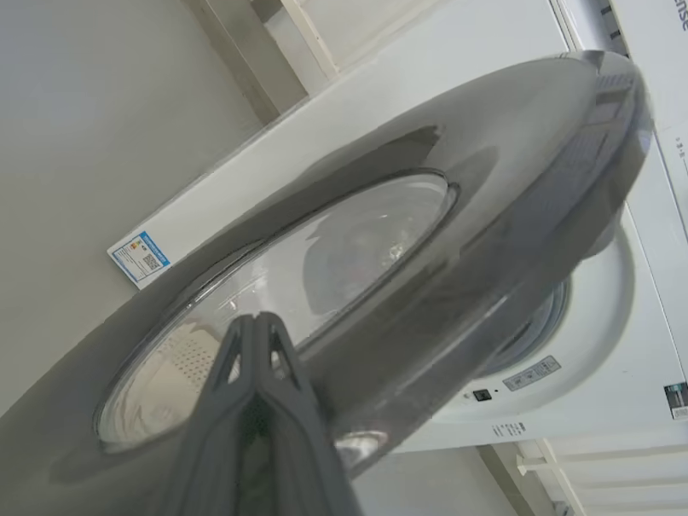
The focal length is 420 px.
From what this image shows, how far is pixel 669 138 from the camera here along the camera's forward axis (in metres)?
0.409

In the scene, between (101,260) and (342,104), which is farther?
(101,260)

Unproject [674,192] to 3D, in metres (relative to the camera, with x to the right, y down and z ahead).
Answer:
(0.309, -0.062, 0.438)

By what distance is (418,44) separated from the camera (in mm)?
394

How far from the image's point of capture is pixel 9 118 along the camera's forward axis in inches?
21.82

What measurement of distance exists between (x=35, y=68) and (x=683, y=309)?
38.10 inches

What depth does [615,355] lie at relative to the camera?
1.865 feet

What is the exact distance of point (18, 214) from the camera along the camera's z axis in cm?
53.3

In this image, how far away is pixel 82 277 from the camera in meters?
0.594

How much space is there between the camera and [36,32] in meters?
0.621

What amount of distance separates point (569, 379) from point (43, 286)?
0.722m

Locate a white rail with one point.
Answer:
[660,459]

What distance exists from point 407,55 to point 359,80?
0.049 meters

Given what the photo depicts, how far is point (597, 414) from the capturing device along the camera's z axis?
0.628 metres

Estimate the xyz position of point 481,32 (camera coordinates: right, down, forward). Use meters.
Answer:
(0.119, -0.197, 0.383)

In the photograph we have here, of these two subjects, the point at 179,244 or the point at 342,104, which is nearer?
the point at 342,104

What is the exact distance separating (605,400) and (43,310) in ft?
2.589

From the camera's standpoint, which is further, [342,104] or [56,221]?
[56,221]
